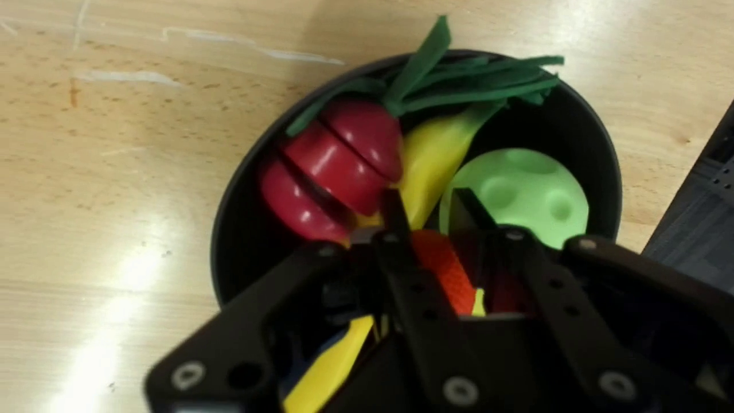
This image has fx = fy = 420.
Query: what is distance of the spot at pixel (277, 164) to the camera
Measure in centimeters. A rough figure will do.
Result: 16
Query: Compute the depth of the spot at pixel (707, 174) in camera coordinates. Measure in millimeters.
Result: 1376
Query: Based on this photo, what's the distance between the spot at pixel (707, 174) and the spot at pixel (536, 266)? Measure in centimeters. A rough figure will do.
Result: 166
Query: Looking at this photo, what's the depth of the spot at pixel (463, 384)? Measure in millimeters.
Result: 68
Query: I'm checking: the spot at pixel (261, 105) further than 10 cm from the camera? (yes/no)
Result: Yes
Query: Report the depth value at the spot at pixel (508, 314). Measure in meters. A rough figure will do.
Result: 0.10
